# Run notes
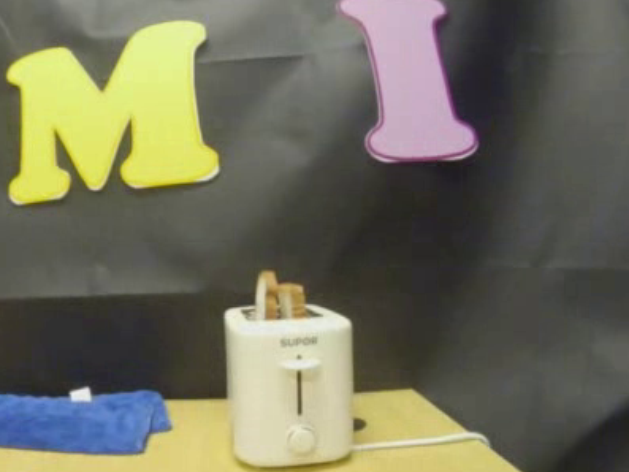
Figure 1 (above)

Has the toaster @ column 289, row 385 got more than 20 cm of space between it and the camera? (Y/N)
Y
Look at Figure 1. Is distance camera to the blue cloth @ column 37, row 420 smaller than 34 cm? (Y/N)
N
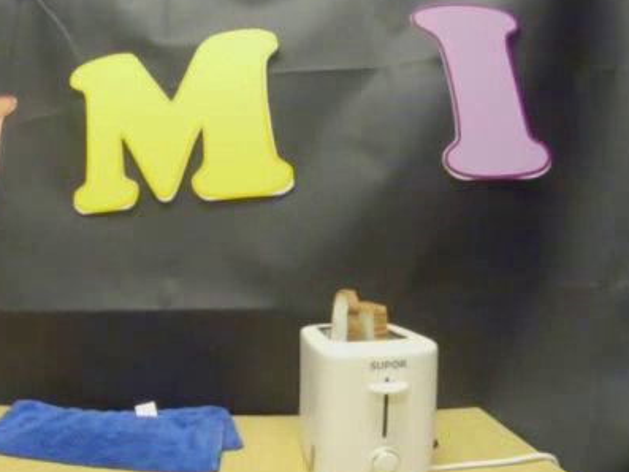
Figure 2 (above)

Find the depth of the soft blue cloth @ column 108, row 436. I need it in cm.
58.3
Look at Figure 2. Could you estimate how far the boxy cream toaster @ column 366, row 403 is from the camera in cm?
47.9
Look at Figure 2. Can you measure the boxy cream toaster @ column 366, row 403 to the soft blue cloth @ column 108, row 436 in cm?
34.9
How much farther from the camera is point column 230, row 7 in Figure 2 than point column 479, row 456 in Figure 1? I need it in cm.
33.5
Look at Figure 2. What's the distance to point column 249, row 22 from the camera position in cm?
82.2
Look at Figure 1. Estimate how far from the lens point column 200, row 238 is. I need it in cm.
75.9
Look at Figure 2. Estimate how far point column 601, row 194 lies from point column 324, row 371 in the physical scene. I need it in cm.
52.0
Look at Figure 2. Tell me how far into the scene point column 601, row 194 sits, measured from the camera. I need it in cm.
69.6
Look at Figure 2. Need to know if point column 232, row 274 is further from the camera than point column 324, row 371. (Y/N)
Y
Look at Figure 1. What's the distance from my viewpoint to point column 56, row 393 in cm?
75.3
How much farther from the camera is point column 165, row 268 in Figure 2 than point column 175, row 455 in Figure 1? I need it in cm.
26.9
